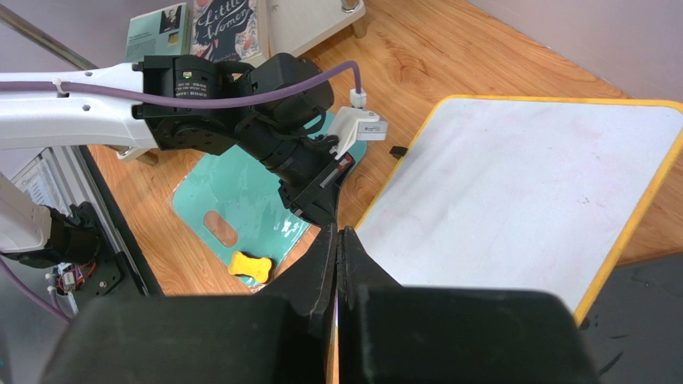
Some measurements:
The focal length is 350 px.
Q: Is the point at (400, 203) further away from the camera than the point at (85, 58)? True or false?
A: false
Q: Is the point at (114, 240) further away from the camera than the point at (347, 221)? True or false?
A: true
Q: Is the point at (605, 91) further away from the camera than the point at (32, 84)? True or false?
A: true
Q: Please report the distance between the lens and the point at (499, 225). I need it in millimetres. No need to be exact.
A: 339 mm, roughly.
Q: Give me the direct distance from the point at (499, 225) to the point at (605, 91). I need it in millimetres. No need to be exact.
A: It's about 292 mm.
